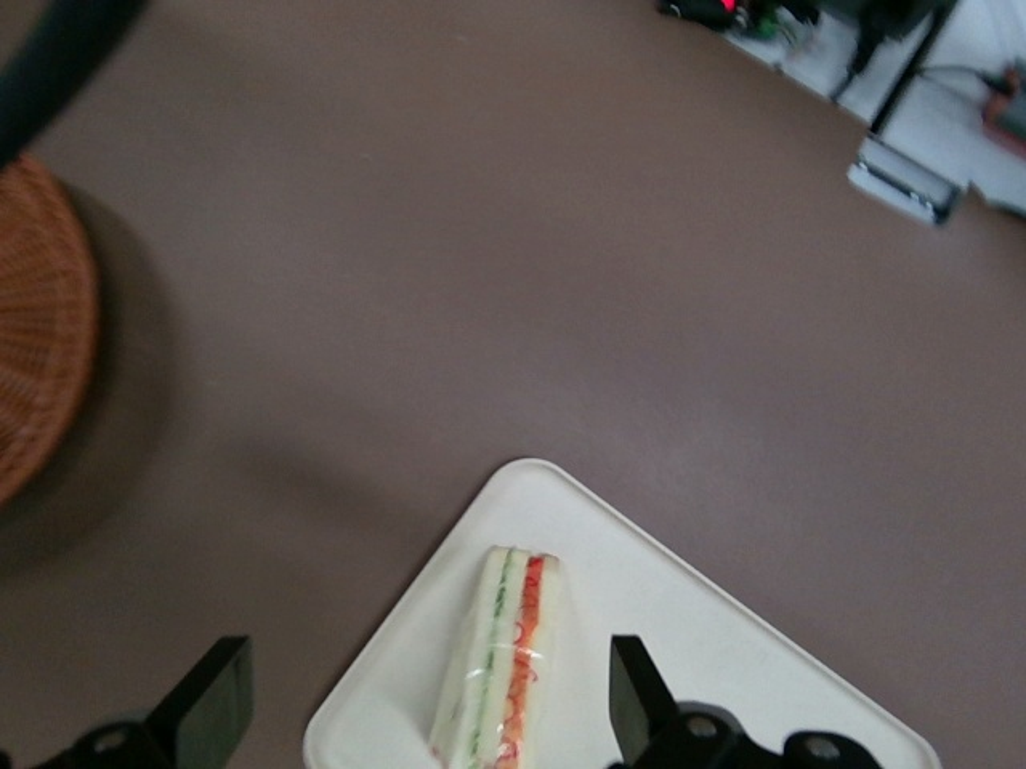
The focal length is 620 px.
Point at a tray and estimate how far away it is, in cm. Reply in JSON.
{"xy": [717, 656], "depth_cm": 42.9}
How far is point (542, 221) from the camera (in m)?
0.450
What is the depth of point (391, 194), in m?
0.449
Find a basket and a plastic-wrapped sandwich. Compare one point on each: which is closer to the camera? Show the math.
Basket: pixel (48, 271), depth ~ 40.6 cm
Plastic-wrapped sandwich: pixel (486, 720), depth ~ 36.7 cm
Compare the depths: 36.7 < 40.6
Answer: plastic-wrapped sandwich
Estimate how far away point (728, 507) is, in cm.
43.8
